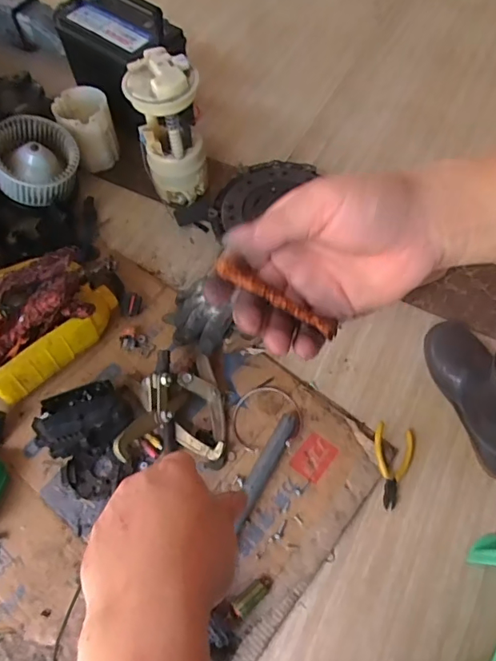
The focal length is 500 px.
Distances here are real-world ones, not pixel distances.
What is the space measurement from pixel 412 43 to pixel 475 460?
103.5 cm

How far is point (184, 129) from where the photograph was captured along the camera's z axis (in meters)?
0.880

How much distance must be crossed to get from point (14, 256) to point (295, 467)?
59.9cm

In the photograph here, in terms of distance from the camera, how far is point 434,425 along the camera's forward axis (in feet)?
2.404

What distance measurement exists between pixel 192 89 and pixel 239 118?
344 mm

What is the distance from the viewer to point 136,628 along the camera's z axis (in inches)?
8.07

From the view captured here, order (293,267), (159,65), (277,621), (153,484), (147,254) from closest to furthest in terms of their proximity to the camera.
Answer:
(153,484), (293,267), (277,621), (159,65), (147,254)

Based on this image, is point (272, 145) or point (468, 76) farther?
point (468, 76)

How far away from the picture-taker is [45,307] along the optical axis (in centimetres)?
70.0

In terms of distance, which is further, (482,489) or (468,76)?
(468,76)

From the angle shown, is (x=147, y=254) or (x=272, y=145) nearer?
(x=147, y=254)

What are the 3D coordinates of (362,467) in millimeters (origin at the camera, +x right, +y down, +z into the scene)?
(162, 194, 704)

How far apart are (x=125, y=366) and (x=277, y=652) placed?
45.1cm

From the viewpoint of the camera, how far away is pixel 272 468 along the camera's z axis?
0.691m

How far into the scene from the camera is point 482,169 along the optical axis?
28.1 centimetres

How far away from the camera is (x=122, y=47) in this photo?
91.3 cm

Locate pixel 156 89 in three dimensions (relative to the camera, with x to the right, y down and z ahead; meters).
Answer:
(-0.142, -0.375, 0.770)

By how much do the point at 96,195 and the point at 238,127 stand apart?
0.354m

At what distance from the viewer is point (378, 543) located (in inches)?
26.01

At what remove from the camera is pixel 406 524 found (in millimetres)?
673

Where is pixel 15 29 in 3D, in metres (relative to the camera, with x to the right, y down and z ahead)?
(-0.570, -0.739, 1.216)

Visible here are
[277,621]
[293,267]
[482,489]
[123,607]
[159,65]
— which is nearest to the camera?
[123,607]

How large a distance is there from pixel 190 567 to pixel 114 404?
49.2cm
